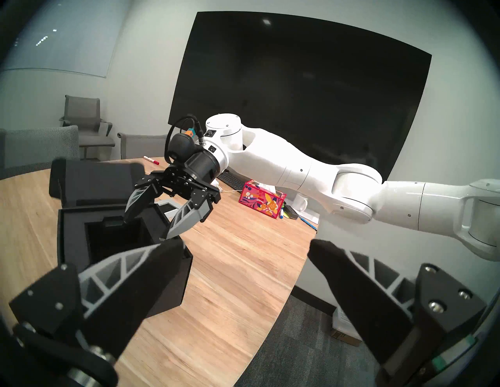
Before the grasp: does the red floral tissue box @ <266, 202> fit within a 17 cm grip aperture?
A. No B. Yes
B.
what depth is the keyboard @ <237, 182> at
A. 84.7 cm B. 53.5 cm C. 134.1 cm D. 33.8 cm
C.
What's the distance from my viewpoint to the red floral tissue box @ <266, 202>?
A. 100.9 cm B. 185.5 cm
A.
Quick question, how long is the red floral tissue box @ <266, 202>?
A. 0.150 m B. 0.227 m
B.
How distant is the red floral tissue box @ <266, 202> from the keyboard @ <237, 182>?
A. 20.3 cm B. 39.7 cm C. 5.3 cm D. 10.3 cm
B.
